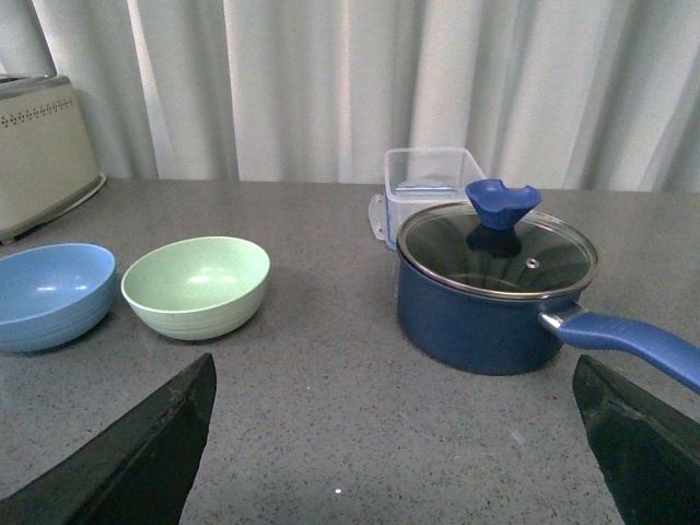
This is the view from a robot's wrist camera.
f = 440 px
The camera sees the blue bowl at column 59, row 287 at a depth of 45.6 cm.
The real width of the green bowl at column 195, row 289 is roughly 12.5 cm.
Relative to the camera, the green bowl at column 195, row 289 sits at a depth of 46.0 cm.
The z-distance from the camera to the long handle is 29.7 cm.
